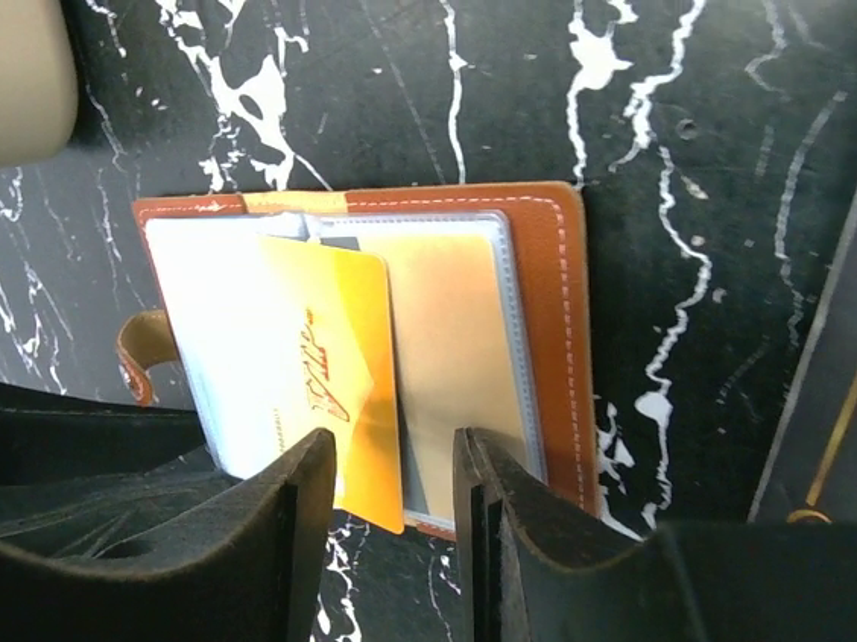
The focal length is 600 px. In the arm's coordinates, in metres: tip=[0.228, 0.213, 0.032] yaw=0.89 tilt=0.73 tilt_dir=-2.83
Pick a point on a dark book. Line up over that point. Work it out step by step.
Dark book: at (839, 463)
Going straight down, the gripper lands at: (418, 418)
Offset right in the picture ≈ 0.088 m
Offset up in the picture ≈ 0.025 m (as if seen from straight overhead; perspective puts the point's pixel below the landing spot)
Picture right, in the arm's axes = (cos(yaw), sin(yaw)) = (cos(0.89), sin(0.89)) = (0.629, 0.777)
Picture up, in the arm's axes = (-sin(yaw), cos(yaw)) = (-0.777, 0.629)
Move = offset right × picture right + offset up × picture up = 0.088 × (0.629, 0.777) + 0.025 × (-0.777, 0.629) = (0.036, 0.084) m
Target = tip + move = (0.228, 0.213) + (0.036, 0.084) = (0.264, 0.297) m
Distance to move = √(0.036² + 0.084²) = 0.091 m
Lined up to begin with (within 0.02 m)? 0.091 ≥ 0.02, so no
